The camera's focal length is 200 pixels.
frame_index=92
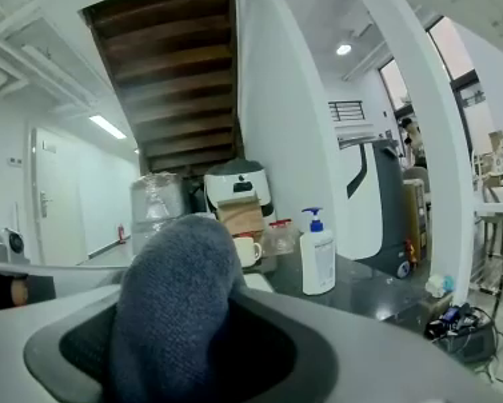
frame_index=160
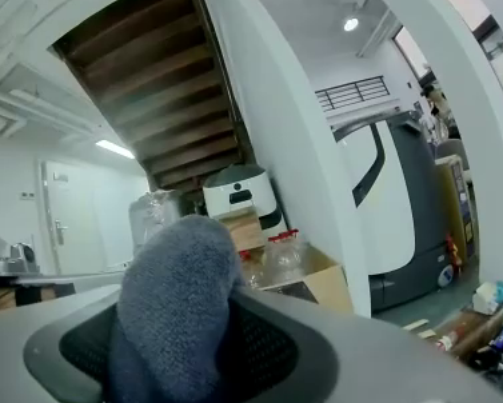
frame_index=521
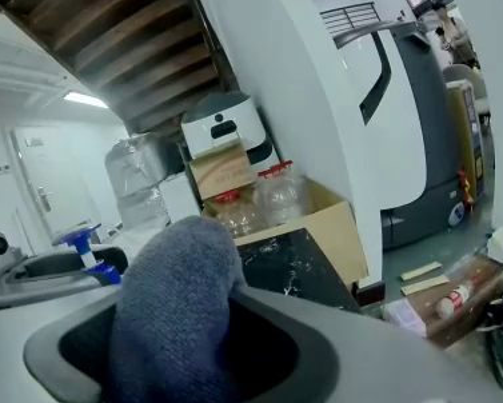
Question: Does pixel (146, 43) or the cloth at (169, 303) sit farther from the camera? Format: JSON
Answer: {"result": "pixel (146, 43)"}

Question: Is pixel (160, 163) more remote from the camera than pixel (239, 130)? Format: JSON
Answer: {"result": true}

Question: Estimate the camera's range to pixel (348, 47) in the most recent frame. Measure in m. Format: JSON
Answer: {"result_m": 0.76}

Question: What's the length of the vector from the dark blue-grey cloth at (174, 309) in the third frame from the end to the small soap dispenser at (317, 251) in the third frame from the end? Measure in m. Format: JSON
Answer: {"result_m": 0.45}

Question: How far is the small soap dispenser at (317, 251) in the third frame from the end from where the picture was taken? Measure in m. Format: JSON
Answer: {"result_m": 0.47}

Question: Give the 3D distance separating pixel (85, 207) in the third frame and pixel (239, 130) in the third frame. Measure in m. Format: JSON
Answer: {"result_m": 2.64}

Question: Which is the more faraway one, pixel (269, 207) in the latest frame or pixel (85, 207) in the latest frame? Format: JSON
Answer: {"result": "pixel (85, 207) in the latest frame"}

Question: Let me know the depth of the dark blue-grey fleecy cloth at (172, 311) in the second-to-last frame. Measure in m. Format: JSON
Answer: {"result_m": 0.07}

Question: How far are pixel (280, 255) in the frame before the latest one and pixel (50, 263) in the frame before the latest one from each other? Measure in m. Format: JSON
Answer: {"result_m": 2.55}

